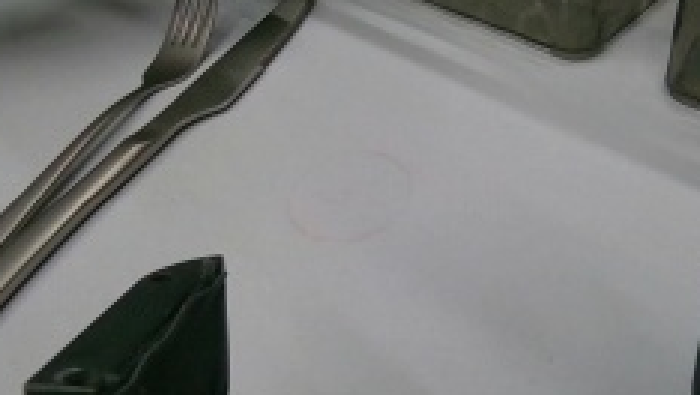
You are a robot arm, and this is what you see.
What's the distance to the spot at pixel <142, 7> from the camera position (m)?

0.322 meters or so.

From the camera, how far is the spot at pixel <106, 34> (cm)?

About 30.9 centimeters.

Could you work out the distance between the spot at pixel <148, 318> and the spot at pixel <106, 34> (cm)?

Around 26.7 centimeters, point to point.

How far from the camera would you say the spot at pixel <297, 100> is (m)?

Roughly 0.243 meters.

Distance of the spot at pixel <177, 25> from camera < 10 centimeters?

no

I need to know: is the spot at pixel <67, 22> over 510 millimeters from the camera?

no

